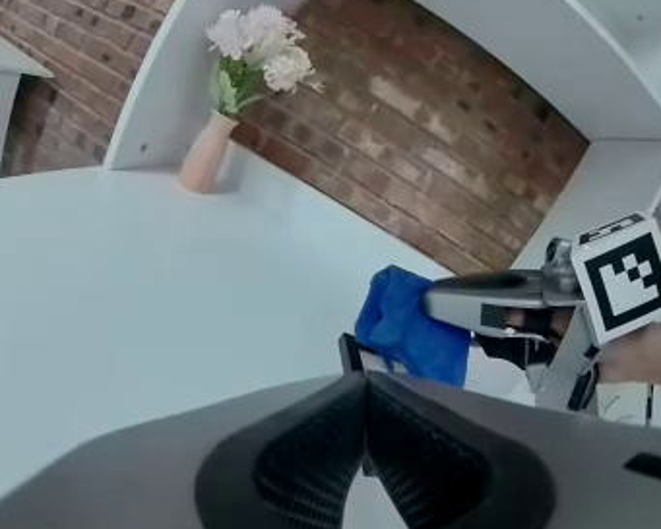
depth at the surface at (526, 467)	0.05 meters
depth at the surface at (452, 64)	0.50 meters
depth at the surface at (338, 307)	0.39 meters
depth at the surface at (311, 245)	0.54 meters
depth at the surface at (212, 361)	0.22 meters
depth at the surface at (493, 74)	0.50 meters
